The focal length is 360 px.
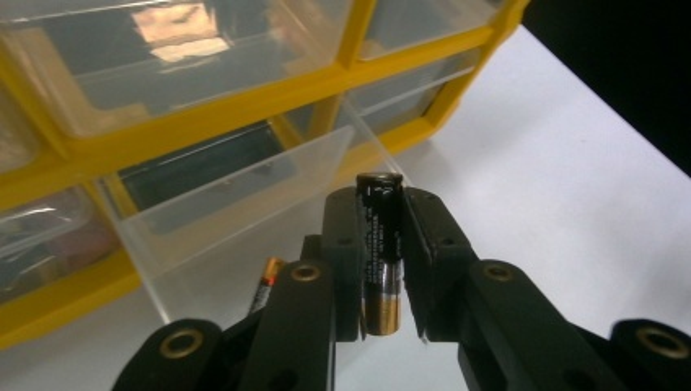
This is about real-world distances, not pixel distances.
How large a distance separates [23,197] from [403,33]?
174mm

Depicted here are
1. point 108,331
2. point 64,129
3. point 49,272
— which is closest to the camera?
point 64,129

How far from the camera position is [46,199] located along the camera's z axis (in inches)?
4.92

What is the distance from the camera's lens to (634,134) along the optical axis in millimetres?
425

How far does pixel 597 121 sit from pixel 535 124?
0.098m

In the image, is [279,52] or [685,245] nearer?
[279,52]

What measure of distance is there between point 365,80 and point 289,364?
0.162m

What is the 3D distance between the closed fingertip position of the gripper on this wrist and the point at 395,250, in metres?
0.021

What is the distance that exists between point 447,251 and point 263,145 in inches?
8.67

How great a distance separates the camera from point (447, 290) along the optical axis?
2.81 inches

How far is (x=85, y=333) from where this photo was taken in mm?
193

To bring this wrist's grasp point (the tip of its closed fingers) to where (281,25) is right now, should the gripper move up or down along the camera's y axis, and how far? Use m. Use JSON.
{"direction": "up", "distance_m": 0.077}

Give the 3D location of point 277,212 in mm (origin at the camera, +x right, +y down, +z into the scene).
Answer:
(-48, 12, 251)

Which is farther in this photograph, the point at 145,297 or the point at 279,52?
the point at 145,297

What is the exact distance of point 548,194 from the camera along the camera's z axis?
34.1cm

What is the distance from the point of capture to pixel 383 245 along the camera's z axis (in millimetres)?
94

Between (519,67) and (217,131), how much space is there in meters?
0.409

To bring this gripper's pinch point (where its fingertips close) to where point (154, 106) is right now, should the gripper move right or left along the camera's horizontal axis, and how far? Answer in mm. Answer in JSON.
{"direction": "left", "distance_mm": 81}

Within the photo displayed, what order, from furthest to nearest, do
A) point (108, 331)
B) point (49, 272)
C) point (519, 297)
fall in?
1. point (108, 331)
2. point (49, 272)
3. point (519, 297)

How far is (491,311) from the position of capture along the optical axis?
5.8 centimetres

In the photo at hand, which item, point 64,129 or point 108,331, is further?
point 108,331

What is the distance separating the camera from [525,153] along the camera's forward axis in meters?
0.359

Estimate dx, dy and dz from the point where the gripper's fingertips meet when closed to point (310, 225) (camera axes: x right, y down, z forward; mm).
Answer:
(-35, 14, 144)

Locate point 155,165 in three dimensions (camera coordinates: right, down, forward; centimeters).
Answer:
(-12.9, -2.1, 23.9)

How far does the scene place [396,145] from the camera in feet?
0.949

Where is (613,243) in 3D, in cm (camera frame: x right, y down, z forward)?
(25.4, 4.5, 33.3)
